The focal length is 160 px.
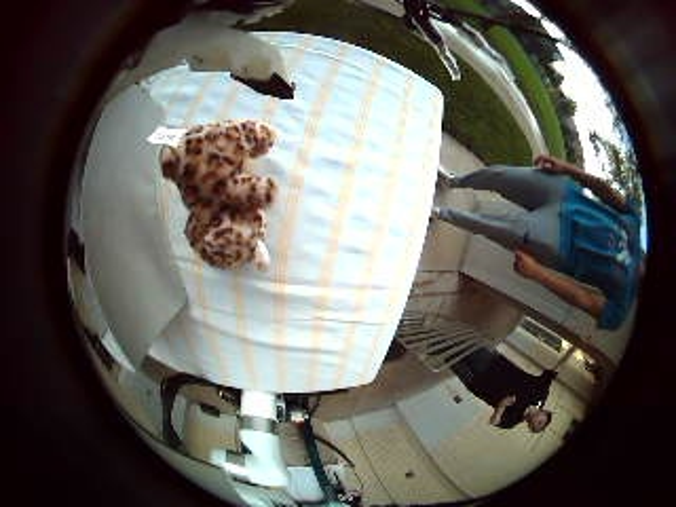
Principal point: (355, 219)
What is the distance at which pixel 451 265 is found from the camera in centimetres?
139.3

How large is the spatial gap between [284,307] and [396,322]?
0.217 m

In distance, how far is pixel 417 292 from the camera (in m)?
1.310

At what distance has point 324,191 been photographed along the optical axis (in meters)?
0.203

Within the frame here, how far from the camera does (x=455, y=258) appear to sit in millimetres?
1398

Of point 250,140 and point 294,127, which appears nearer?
point 250,140

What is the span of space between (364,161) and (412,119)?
125 millimetres

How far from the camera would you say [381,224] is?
9.42 inches

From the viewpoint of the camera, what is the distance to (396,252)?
0.846ft

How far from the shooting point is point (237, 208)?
120mm

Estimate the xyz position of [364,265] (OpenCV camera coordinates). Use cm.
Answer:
(1.7, 5.0, 24.3)

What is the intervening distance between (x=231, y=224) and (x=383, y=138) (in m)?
0.223

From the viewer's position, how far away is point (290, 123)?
0.558 ft

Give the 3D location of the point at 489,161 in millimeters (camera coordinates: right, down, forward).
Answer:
(1517, -799, 1331)

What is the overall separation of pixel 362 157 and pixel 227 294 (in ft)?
0.906

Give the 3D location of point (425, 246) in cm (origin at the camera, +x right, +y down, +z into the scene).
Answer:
(59.1, 10.8, 123.6)

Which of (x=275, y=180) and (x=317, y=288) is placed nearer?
(x=275, y=180)

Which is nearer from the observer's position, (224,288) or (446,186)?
(224,288)

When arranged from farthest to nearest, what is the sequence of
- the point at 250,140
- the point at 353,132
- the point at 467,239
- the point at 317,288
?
the point at 467,239
the point at 317,288
the point at 353,132
the point at 250,140

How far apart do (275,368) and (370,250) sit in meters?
0.298

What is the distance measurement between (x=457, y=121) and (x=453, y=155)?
359 millimetres

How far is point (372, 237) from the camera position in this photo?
239 mm

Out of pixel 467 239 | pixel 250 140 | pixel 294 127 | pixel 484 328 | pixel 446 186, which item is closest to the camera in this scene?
pixel 250 140
